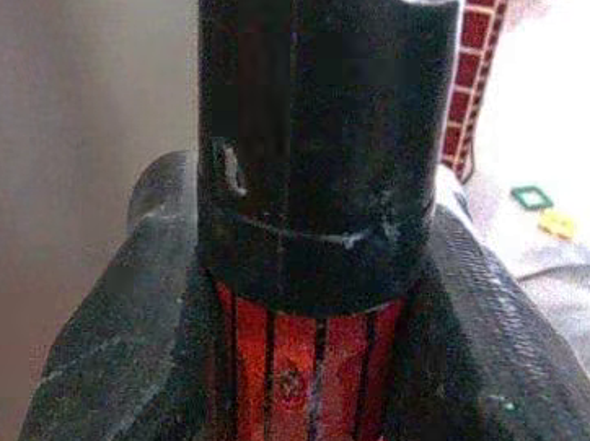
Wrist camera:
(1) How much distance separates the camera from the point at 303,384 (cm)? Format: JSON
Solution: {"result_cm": 7.2}
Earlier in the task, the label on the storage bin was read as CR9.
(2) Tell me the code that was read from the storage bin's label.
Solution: The storage bin's label read CR9.
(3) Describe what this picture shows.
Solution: A scuffed black cylinder and a red, black-striped part sit between the dark gripper parts, with a pale surface and a red-and-cream patterned edge off to the right.
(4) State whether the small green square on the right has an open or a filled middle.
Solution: The small green square has an open middle.
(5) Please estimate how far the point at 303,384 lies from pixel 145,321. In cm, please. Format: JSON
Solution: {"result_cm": 1.9}
